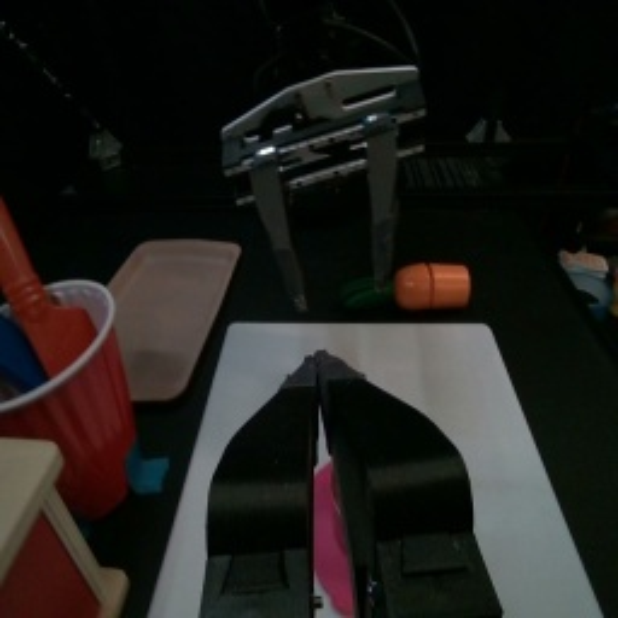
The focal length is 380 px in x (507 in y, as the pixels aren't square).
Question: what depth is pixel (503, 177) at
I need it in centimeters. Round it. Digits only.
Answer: 60

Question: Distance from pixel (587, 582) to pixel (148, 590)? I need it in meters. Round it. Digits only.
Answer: 0.28

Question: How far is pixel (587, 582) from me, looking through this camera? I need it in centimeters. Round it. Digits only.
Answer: 23

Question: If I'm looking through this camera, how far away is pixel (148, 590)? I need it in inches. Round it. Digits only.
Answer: 10

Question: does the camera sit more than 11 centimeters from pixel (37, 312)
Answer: Yes.

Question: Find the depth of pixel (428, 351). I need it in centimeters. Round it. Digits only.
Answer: 36

